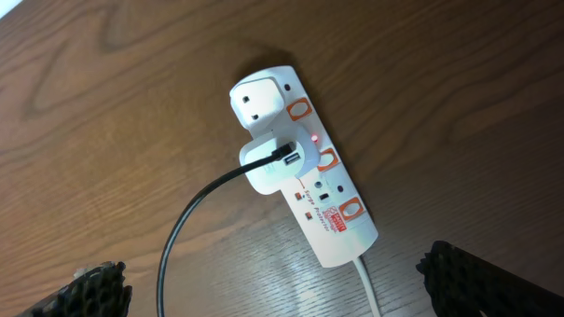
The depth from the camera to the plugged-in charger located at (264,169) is 0.268 meters.
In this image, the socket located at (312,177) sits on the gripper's right.
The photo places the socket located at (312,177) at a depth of 0.294 meters.
